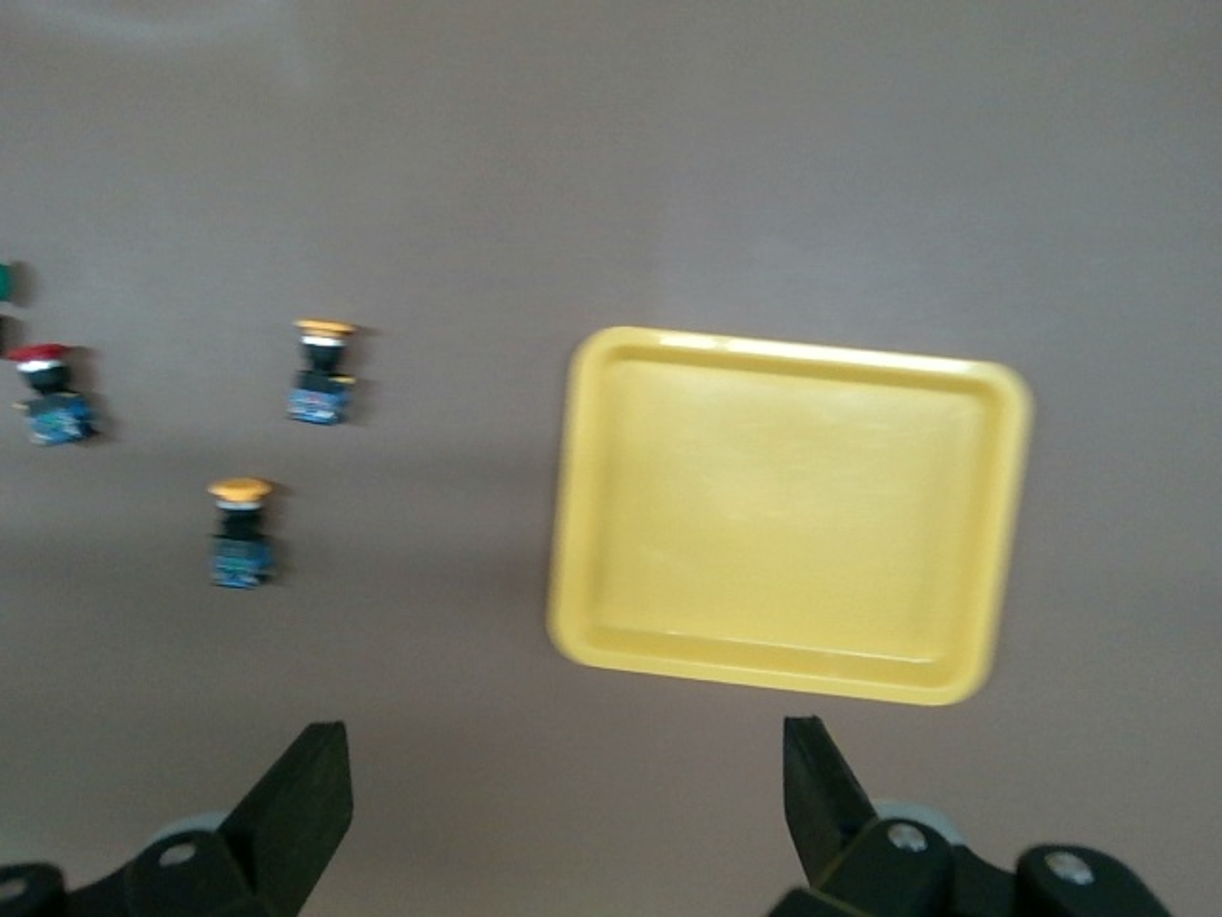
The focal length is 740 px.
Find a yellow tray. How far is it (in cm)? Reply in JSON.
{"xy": [787, 514], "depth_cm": 58.2}
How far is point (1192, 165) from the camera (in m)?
0.53
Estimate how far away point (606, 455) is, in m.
0.59
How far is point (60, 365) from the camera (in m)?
0.59
